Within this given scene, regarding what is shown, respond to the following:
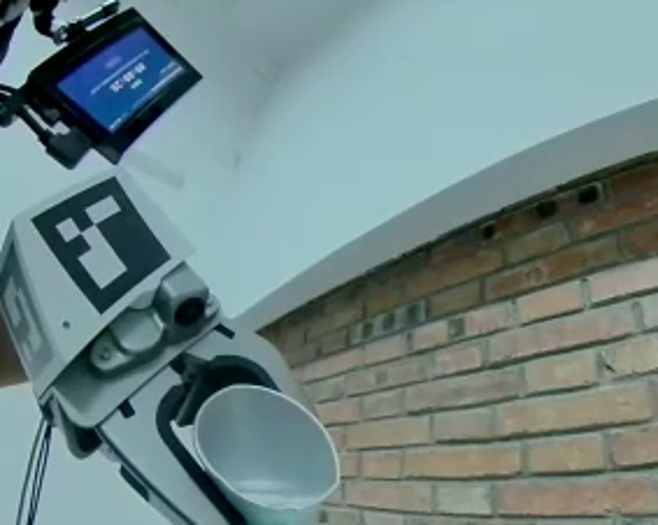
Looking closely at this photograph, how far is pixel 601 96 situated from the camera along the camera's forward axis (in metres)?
0.385

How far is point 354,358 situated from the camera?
79.0cm

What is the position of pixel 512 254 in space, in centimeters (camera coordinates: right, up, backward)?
(30.8, 2.6, -55.4)

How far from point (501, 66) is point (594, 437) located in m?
0.671

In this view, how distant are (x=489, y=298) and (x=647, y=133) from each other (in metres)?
0.361

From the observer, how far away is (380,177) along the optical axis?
2.400ft

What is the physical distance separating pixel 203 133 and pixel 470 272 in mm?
1654

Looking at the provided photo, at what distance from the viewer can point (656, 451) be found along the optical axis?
0.794ft

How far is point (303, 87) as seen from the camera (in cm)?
163.6

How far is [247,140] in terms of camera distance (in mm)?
1997

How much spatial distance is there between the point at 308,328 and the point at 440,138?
622mm

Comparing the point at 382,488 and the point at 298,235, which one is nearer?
the point at 382,488

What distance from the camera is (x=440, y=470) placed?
0.488m

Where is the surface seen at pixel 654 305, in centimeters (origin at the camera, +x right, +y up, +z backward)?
(41.3, -3.4, -32.3)

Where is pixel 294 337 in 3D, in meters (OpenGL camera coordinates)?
(-0.108, -0.217, -1.064)

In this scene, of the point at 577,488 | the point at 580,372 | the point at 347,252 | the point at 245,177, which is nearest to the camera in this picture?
the point at 577,488

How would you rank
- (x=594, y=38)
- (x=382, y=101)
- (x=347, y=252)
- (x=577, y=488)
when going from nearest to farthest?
(x=577, y=488) < (x=594, y=38) < (x=347, y=252) < (x=382, y=101)

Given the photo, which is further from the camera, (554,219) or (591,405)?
(554,219)

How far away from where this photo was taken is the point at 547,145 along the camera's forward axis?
0.433 m

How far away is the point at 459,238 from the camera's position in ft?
2.225

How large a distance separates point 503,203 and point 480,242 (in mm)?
105

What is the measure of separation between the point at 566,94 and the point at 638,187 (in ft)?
0.607
